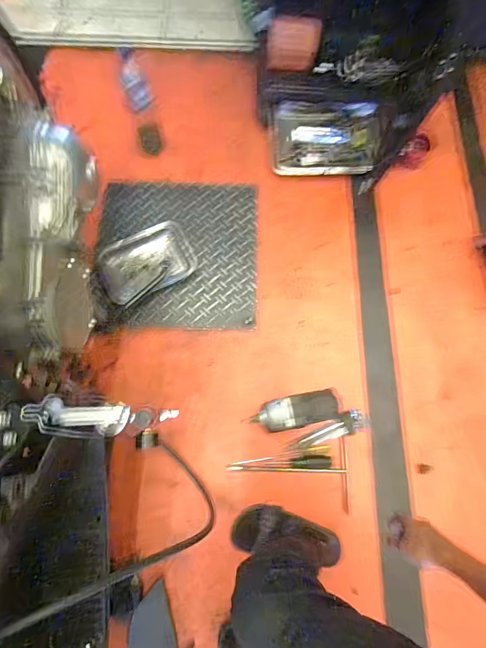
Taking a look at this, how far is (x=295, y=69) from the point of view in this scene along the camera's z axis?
1077 millimetres

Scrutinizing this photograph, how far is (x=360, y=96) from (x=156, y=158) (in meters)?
0.723

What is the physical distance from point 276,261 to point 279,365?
1.042 ft

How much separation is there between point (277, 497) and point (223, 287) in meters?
0.593

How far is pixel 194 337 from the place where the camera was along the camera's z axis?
3.211 ft

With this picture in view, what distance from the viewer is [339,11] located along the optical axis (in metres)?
1.045

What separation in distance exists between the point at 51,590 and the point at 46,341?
40.7cm

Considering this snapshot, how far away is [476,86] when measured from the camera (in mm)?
1382

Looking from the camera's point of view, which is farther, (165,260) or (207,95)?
(207,95)

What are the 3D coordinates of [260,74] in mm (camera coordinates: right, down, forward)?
(57, -808, 1108)

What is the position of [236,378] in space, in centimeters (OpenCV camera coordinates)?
(-1.9, 15.5, 96.9)

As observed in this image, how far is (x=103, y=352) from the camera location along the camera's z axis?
3.025ft

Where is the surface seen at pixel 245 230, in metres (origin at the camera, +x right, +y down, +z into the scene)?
(0.008, -0.295, 1.079)

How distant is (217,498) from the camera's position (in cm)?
86.4

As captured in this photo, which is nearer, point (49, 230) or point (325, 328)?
point (49, 230)

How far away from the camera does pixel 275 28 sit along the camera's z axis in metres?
0.995

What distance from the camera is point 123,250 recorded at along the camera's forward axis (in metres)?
1.042

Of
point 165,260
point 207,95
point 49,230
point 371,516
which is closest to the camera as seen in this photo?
point 49,230

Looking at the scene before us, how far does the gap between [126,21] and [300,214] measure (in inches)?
44.01

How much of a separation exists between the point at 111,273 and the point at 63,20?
103.8 cm

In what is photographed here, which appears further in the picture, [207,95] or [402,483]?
[207,95]

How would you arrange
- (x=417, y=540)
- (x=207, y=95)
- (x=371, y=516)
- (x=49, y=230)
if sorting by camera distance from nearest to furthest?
1. (x=417, y=540)
2. (x=49, y=230)
3. (x=371, y=516)
4. (x=207, y=95)

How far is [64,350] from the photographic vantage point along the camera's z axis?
24.01 inches
